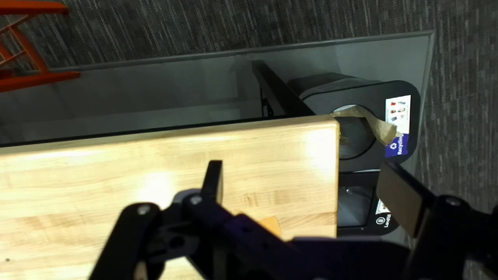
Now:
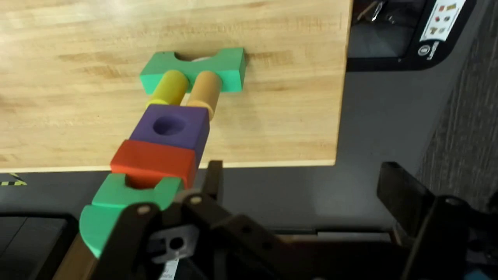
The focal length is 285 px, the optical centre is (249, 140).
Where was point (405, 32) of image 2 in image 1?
[364, 201]
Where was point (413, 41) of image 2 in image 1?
[371, 211]
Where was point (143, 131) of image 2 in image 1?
out of view
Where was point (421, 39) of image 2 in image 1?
[376, 212]
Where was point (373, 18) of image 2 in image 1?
hidden
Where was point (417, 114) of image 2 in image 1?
hidden
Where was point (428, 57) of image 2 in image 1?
[384, 225]
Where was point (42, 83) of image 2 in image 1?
out of view
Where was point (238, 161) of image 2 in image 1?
out of view
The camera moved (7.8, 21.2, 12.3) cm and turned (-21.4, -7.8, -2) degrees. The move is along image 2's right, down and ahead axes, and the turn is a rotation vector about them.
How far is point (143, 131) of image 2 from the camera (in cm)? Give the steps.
In image 1: out of view, so can't triangulate
Depth ~ 32.6 cm
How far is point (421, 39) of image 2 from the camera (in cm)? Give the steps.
In image 1: (376, 212)
Lens distortion: small
Without the rotation = (376, 212) rotated by (21.4, 7.8, 2) degrees = (421, 110)
Disparity in y = 110 - 39 = 71 px
Pixels from centre = 110 - 140 = -30 px
Depth = (focal length * move down - pixels from centre * move ahead) / disparity = (285 * 21.2 - (-30) * 12.3) / 71 = (6042 - (-369)) / 71 = 6411 / 71 = 90.3 cm
